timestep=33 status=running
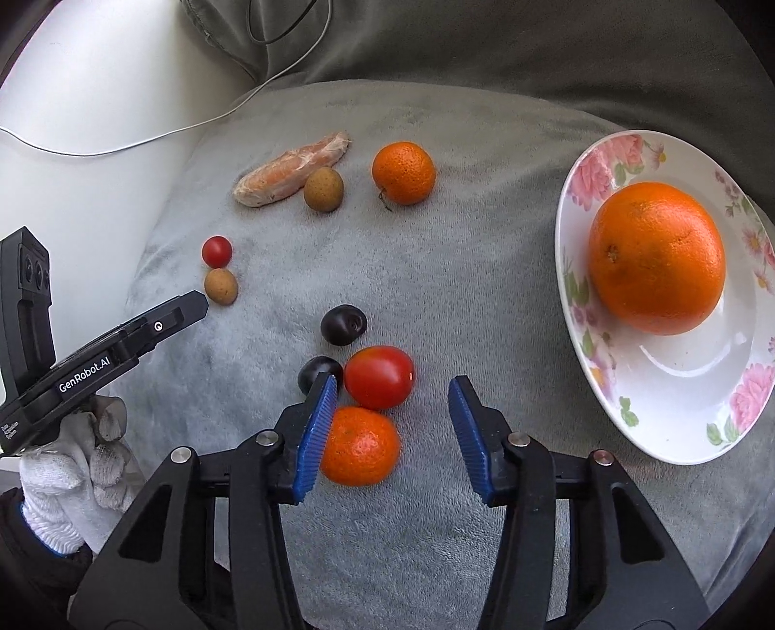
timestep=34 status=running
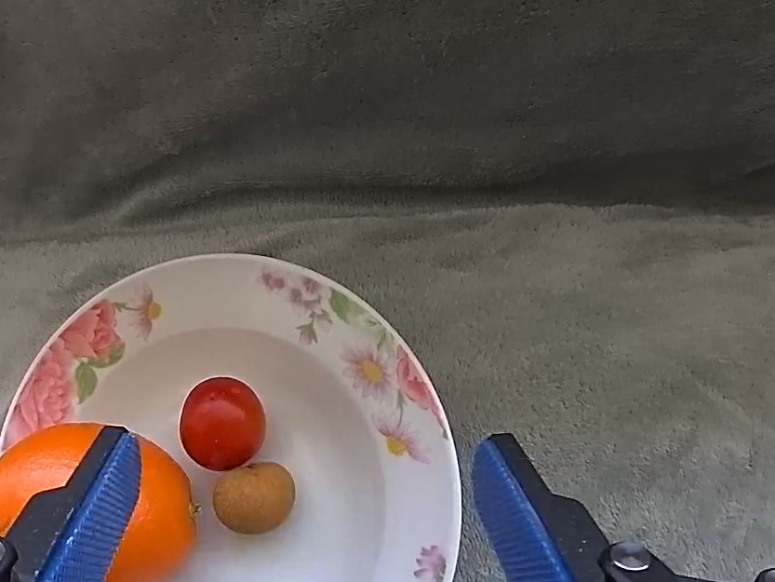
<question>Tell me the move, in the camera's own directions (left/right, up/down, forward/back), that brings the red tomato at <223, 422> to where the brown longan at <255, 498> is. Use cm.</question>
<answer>right 1.0, down 2.5, back 0.4</answer>
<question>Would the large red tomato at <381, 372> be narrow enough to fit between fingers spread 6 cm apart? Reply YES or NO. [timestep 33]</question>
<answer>YES</answer>
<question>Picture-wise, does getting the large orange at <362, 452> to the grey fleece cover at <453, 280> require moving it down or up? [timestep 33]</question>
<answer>up</answer>
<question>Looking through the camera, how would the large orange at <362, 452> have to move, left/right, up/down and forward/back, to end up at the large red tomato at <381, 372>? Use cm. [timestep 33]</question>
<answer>right 0.8, up 3.3, forward 1.3</answer>
